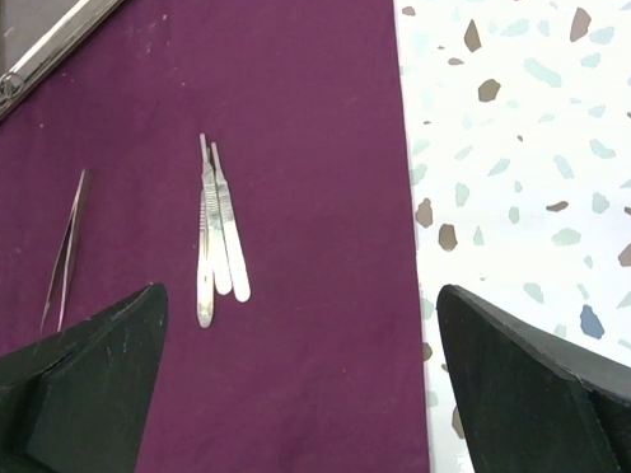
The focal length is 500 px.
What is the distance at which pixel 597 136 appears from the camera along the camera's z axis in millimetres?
337

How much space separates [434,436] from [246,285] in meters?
0.160

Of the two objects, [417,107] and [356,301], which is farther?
[417,107]

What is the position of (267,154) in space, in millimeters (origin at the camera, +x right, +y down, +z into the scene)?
(-36, -61, 374)

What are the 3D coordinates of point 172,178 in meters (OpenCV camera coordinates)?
(-0.110, -0.045, 0.384)

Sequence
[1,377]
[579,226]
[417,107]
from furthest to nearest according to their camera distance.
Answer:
[417,107] > [579,226] > [1,377]

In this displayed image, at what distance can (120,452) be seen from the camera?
111 mm

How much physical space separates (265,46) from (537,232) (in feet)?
0.804

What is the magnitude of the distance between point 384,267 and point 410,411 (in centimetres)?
9.4

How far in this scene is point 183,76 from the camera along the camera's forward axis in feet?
1.315

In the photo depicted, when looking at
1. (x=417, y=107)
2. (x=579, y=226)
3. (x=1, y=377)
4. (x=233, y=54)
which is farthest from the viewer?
(x=233, y=54)

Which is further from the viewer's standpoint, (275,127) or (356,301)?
(275,127)

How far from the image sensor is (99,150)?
15.76 inches

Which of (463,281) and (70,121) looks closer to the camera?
(463,281)

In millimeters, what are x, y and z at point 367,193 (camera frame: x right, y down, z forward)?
(36, -30, 355)

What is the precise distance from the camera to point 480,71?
361 millimetres

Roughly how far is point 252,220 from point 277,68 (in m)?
0.122

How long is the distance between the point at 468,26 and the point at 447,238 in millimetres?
161

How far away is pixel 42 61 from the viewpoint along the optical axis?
42.5 cm

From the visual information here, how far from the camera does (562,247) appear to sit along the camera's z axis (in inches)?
12.82

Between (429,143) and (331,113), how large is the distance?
0.075m

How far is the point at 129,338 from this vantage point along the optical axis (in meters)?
0.116

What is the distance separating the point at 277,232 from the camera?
360mm
